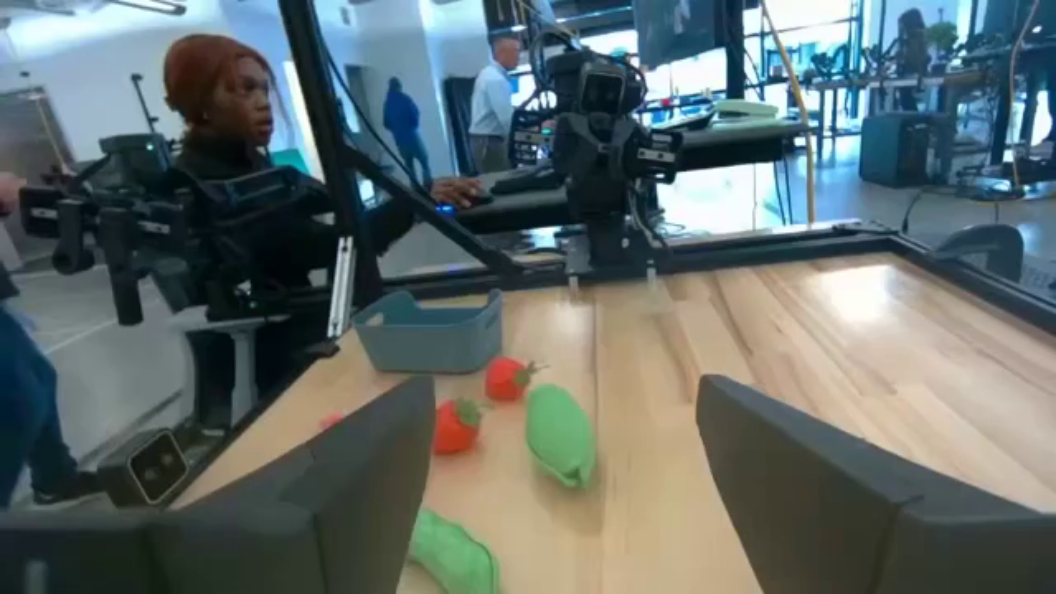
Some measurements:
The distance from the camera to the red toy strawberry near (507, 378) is 19.3 inches.
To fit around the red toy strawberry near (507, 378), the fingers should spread 1.6 inches.
